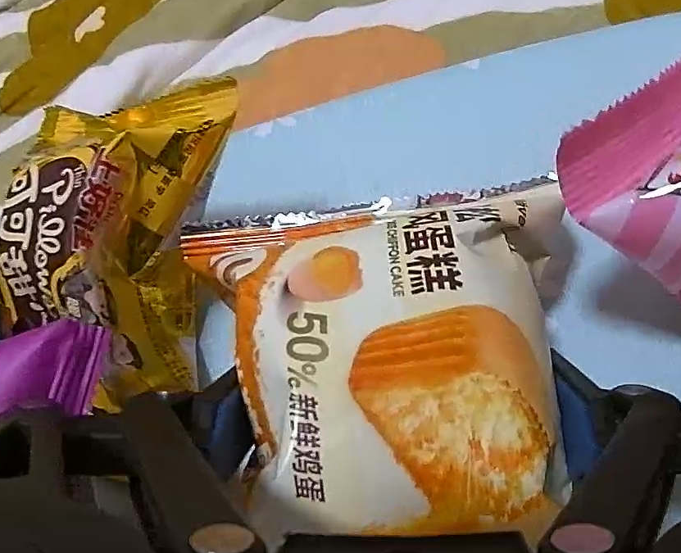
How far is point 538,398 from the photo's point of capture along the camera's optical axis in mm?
106

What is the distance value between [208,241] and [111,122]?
4.5 centimetres

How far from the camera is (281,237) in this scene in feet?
0.445

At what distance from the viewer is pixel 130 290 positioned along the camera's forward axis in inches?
6.04

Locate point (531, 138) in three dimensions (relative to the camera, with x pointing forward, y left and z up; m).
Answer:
(0.197, -0.065, 0.047)

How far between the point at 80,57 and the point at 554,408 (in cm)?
64.8

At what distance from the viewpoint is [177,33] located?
54.4 centimetres

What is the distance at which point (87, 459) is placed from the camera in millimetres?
92

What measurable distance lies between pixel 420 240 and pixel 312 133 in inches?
4.41

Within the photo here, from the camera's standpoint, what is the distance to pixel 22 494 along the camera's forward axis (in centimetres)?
6.8

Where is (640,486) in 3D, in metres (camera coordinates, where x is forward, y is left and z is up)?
(0.070, -0.039, -0.029)

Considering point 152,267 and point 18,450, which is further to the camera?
point 152,267

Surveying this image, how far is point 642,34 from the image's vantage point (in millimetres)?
211

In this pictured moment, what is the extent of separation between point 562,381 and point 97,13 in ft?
2.292

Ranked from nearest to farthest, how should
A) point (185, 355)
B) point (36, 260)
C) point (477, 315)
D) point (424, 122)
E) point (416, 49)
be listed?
point (477, 315)
point (36, 260)
point (185, 355)
point (424, 122)
point (416, 49)

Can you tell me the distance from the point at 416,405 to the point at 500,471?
19 millimetres

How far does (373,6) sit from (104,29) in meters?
0.306

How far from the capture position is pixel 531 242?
5.05 inches

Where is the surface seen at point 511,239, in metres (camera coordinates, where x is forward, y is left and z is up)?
(0.125, -0.036, 0.008)

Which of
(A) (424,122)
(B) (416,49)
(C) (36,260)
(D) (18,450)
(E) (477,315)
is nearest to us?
(D) (18,450)

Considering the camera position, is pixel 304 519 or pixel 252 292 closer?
pixel 304 519

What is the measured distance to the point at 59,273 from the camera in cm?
13.9

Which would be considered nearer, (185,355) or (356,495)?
(356,495)
